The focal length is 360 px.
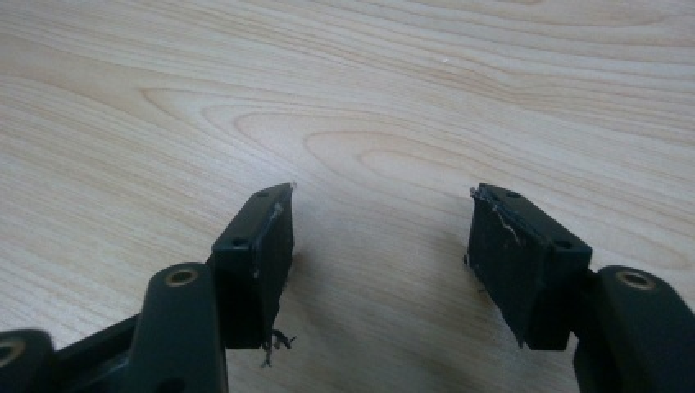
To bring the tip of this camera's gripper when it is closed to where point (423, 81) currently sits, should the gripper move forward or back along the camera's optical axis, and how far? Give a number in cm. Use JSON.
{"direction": "forward", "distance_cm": 3.6}

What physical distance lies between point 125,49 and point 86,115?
0.135 ft

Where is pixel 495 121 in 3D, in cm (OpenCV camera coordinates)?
(5.7, -2.8, 13.6)

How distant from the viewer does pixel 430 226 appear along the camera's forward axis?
115 millimetres

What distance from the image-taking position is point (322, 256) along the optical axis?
4.36 inches

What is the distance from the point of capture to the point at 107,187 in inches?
4.91

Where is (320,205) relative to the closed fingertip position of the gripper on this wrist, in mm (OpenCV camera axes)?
(-18, -3, 8)

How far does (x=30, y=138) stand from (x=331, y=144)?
0.118m

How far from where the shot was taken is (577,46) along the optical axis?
0.156 metres

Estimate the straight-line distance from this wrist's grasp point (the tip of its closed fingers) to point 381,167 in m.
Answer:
0.022

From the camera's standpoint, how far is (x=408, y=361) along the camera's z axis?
0.095 m

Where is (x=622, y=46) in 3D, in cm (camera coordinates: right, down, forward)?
(12.1, -6.6, 15.6)

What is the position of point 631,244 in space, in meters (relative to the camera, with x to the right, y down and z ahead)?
(0.089, 0.015, 0.110)

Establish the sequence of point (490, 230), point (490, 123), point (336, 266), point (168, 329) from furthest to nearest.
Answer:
point (490, 123) → point (336, 266) → point (490, 230) → point (168, 329)

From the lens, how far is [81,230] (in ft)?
0.381

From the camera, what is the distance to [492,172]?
12.5 centimetres

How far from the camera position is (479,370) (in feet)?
0.308

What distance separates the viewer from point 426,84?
0.147 metres

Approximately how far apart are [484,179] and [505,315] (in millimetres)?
58

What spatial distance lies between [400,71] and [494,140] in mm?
50

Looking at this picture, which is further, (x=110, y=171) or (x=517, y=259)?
(x=110, y=171)

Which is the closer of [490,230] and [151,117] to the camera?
[490,230]

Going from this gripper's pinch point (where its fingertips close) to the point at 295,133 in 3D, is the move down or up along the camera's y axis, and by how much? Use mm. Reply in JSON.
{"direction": "up", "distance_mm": 30}

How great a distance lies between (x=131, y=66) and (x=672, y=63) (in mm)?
234

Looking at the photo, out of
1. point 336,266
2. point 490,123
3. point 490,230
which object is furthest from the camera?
point 490,123

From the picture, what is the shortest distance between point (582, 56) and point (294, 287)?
154mm

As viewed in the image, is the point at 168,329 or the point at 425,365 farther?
the point at 425,365
